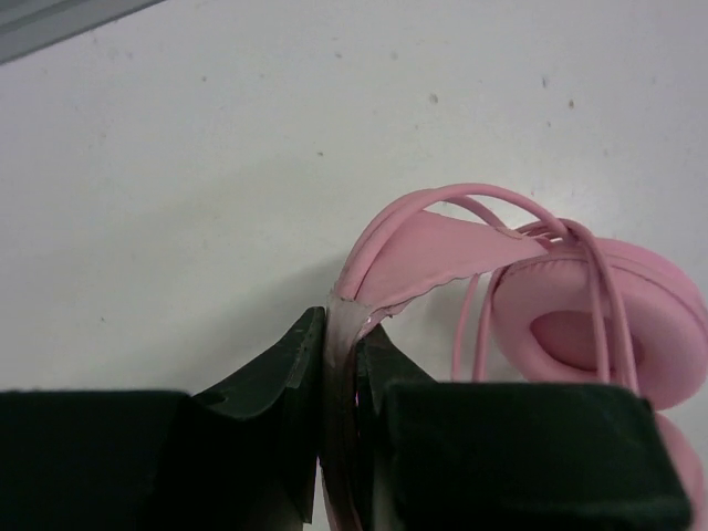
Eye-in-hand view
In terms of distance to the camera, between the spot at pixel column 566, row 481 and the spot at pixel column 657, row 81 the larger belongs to the spot at pixel column 657, row 81.
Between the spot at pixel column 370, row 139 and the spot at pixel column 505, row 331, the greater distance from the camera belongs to the spot at pixel column 370, row 139.
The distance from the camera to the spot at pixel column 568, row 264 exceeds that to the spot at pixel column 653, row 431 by 17.1 centimeters.
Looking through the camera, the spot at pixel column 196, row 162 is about 32.8 centimeters away.
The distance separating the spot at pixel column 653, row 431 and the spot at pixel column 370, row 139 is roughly 32.0 centimeters.
